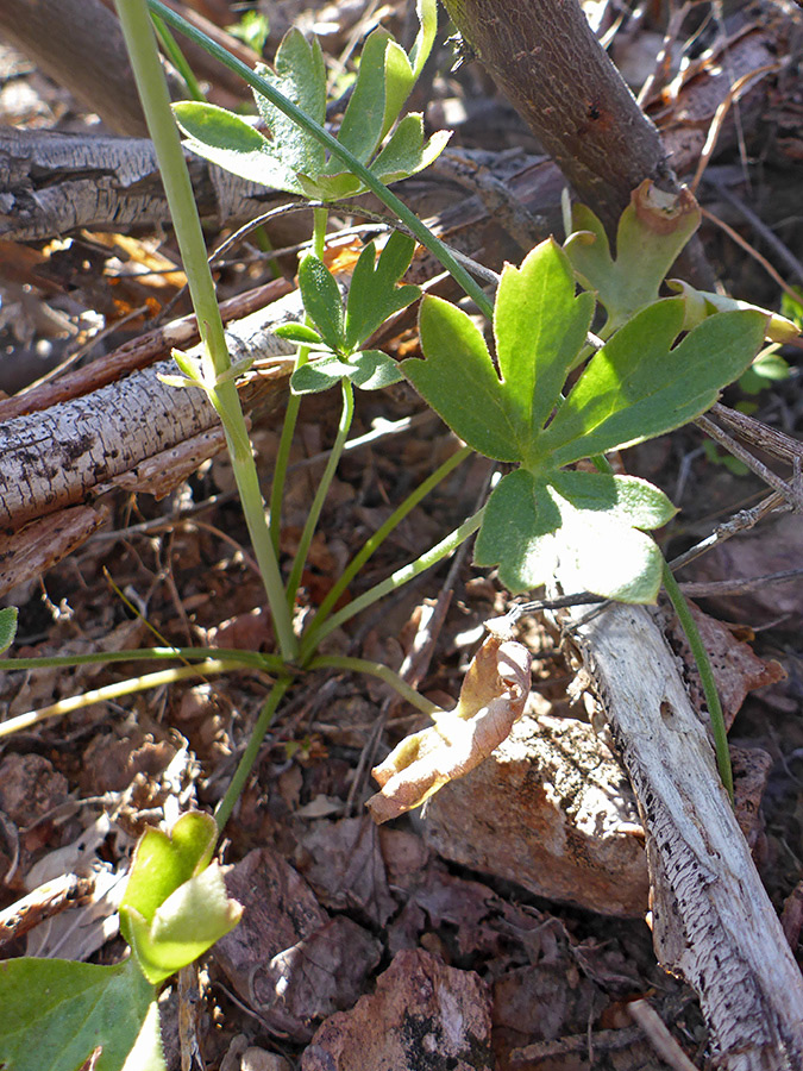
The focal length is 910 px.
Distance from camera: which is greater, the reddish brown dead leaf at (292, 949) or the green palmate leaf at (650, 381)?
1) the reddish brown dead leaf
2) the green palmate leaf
1
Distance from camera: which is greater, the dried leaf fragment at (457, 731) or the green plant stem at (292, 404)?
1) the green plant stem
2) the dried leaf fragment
1
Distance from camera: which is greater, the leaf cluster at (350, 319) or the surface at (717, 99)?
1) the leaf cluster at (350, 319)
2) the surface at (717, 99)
2
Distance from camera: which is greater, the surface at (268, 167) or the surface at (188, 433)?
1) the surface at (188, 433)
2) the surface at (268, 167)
1
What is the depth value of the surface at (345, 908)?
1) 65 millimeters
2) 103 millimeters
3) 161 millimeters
3
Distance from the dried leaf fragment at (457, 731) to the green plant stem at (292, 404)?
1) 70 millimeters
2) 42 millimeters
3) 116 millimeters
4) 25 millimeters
1
